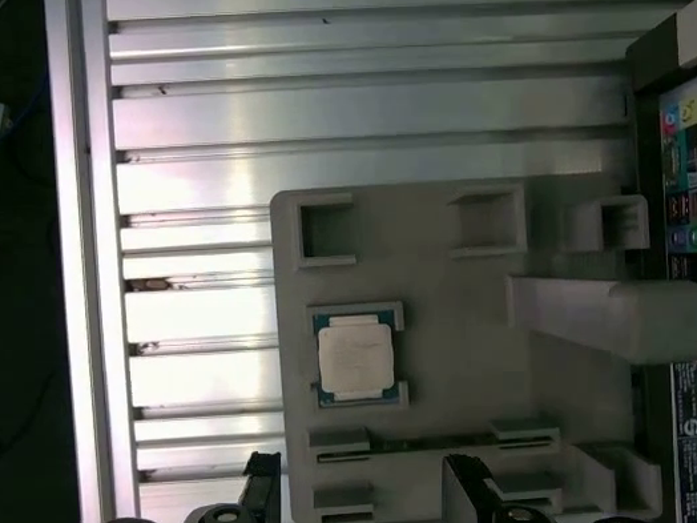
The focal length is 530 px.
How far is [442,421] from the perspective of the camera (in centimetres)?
32.3

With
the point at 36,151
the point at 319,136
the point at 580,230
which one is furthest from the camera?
the point at 36,151

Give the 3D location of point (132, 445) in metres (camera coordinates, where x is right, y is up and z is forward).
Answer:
(-0.134, -0.114, 0.319)

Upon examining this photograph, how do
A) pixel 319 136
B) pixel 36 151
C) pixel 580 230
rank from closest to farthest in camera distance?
1. pixel 580 230
2. pixel 319 136
3. pixel 36 151

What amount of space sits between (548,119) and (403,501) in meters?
0.254

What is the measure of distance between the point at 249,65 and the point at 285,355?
179mm

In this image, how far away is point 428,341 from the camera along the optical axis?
1.057 feet

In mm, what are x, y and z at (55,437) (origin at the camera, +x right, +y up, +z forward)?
(-637, -381, 1107)

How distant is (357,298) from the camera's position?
0.319 meters

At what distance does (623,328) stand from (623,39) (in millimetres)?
229

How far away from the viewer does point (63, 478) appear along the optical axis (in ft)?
3.639

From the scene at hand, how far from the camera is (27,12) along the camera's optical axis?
1.098 m

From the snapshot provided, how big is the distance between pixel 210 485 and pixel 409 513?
0.124m

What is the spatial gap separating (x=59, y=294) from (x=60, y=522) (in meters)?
0.500

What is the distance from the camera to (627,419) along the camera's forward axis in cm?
33.0

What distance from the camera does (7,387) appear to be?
1.096 metres

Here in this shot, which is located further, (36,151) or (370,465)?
(36,151)

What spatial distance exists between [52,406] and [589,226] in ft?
3.837

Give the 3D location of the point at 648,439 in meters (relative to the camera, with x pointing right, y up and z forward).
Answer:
(0.184, -0.109, 0.323)

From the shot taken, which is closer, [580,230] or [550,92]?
[580,230]

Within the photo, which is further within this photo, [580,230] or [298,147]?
[298,147]

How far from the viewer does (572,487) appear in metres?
0.322

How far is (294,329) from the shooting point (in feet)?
1.039
